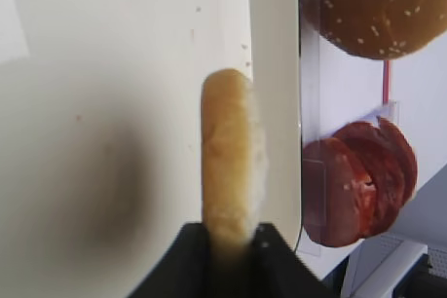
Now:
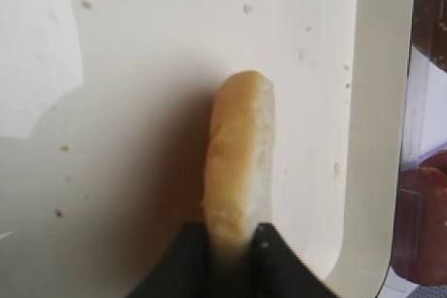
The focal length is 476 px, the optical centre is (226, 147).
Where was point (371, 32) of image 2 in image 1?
[264, 12]
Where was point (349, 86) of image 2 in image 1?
[249, 64]
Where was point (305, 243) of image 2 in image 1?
hidden
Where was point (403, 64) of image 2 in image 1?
[294, 41]
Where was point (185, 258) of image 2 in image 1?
on the gripper
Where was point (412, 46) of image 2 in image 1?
[303, 24]
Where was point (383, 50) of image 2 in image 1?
[275, 28]
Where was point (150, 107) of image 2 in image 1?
[29, 84]
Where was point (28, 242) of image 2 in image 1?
out of view
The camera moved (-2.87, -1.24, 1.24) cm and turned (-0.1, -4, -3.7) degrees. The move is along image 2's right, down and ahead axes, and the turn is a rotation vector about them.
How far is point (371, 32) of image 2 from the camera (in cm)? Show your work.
In image 1: (264, 12)
Lens distortion: small
Corrected for the turn = (264, 12) rotated by (0.1, 4, 3.7) degrees = (306, 14)
Parallax in x = 306 − 371 = -65 px
Pixels from centre = 306 − 226 = 80 px
Depth = (focal length × move right − pixels from centre × move ahead) / parallax = (476 × (-2.87) − 80 × 1.24) / (-65) = (-1366.12 − 99.2) / (-65) = -1465.32 / (-65) = 22.5 cm
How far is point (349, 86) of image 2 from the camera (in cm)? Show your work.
In image 1: (249, 64)
Lens distortion: small
Corrected for the turn = (249, 64) rotated by (0.1, 4, 3.7) degrees = (288, 65)
Parallax in x = 288 − 349 = -61 px
Pixels from centre = 288 − 226 = 62 px
Depth = (focal length × move right − pixels from centre × move ahead) / parallax = (476 × (-2.87) − 62 × 1.24) / (-61) = (-1366.12 − 76.88) / (-61) = -1443 / (-61) = 23.7 cm
